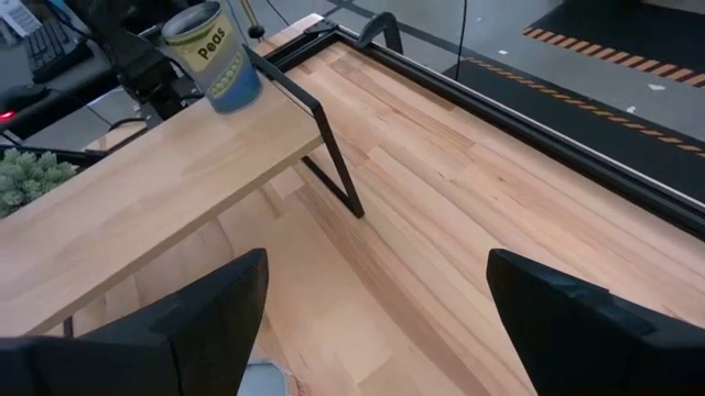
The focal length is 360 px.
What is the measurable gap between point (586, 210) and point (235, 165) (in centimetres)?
37.4

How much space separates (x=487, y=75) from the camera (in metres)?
1.90

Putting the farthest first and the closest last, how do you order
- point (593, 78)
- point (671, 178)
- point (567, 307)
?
point (593, 78) → point (671, 178) → point (567, 307)

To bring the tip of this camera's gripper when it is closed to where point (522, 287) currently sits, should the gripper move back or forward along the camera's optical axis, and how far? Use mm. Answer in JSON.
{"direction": "back", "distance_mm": 20}

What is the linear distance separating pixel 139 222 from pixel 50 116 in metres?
0.80

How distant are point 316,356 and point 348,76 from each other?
50.0cm

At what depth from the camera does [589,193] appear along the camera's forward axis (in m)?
0.40

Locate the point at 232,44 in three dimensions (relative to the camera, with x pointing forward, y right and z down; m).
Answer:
(0.380, -0.124, -0.166)

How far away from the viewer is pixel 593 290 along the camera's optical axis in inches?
3.00

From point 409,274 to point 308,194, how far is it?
0.19 metres

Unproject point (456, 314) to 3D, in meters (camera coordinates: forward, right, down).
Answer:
(0.354, 0.107, 0.113)

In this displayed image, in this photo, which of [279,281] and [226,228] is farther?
[226,228]

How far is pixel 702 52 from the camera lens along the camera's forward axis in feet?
5.20

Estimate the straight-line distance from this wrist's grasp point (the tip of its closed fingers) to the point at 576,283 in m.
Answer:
0.05

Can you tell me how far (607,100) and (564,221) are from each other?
1.57 m

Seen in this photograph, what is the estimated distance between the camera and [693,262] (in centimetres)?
32.6

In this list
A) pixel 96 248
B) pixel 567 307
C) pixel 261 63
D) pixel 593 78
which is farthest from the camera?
pixel 593 78

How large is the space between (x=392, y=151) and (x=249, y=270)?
44.7 cm

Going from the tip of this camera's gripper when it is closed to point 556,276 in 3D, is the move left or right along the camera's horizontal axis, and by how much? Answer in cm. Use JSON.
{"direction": "right", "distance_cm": 3.8}

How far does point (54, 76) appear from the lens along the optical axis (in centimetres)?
92.8

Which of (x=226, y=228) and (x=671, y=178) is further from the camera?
(x=671, y=178)

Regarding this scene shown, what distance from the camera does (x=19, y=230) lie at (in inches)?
15.41

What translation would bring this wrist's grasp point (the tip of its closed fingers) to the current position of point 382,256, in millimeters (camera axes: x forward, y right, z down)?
(307, 28, 47)

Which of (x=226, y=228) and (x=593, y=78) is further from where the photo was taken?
(x=593, y=78)

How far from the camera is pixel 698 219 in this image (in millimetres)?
333

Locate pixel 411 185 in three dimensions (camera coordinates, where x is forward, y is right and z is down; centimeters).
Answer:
(47.0, 8.2, -2.0)

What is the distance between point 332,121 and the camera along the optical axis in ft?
1.97
